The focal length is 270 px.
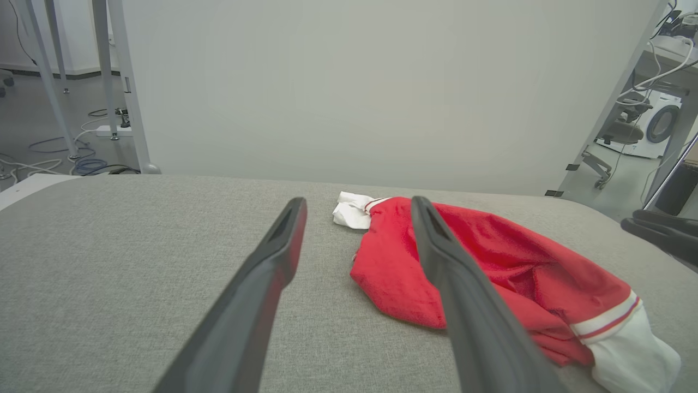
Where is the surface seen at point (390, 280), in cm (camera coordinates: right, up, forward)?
(4.1, -8.8, 25.3)

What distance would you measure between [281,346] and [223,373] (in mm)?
186

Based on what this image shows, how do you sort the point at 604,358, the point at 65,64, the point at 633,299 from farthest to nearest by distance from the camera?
the point at 65,64, the point at 633,299, the point at 604,358

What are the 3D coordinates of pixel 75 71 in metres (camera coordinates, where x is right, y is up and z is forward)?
(-2.482, 1.060, 2.290)

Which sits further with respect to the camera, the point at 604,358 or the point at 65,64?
the point at 65,64

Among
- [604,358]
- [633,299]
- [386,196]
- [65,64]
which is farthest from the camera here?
[65,64]

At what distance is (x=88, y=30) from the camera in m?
2.298

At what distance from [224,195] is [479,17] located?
631mm

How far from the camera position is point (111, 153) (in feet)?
3.943

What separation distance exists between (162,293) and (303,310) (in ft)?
0.421

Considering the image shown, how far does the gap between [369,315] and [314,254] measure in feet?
0.303

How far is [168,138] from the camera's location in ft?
2.143

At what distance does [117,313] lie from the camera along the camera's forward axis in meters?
0.213

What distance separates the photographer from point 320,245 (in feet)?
1.040

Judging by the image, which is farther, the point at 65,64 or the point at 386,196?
the point at 65,64

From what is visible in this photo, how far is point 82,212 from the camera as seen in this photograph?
1.048 feet

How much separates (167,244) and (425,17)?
624 mm

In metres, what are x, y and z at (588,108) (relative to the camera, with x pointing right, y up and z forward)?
(0.646, 0.213, 0.691)

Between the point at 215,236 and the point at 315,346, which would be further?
the point at 215,236

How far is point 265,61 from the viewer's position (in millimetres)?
581

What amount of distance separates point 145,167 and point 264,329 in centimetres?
80.4

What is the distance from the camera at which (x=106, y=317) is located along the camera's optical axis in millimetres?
208

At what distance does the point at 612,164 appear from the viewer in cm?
258.7
